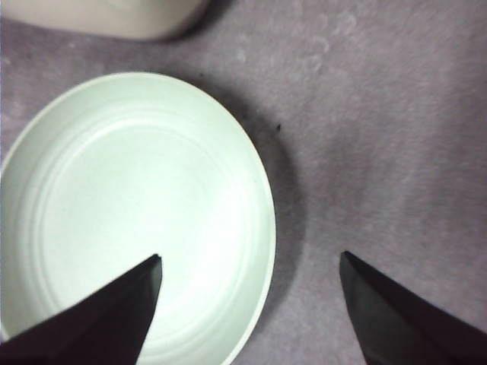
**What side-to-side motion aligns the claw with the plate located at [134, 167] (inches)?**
left by 3 in

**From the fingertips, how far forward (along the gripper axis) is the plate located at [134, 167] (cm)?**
12 cm

